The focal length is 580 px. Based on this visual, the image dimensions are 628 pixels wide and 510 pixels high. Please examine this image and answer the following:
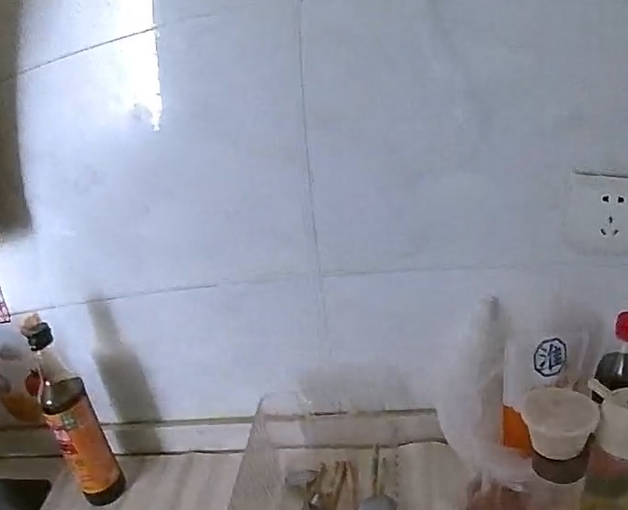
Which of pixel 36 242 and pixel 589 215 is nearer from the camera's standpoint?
pixel 589 215

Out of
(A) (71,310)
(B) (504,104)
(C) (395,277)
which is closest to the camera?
(B) (504,104)

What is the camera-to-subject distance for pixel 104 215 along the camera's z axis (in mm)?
628

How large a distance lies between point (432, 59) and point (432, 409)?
0.391 metres

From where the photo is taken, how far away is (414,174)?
0.547 metres

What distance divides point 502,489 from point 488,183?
317mm

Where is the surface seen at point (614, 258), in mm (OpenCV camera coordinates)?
(299, -7, 530)

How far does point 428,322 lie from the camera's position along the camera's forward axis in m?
0.602

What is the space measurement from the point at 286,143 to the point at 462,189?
175 millimetres

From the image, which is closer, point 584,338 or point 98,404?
point 584,338

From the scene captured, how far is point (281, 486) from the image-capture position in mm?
629

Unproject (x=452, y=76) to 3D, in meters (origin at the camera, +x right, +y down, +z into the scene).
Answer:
(0.114, -0.167, 0.505)

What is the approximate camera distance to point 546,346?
533mm

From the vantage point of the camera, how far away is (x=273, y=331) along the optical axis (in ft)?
2.111

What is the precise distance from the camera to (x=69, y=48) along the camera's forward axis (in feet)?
1.850

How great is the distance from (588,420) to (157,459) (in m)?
0.546

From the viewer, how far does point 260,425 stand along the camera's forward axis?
62.5 cm
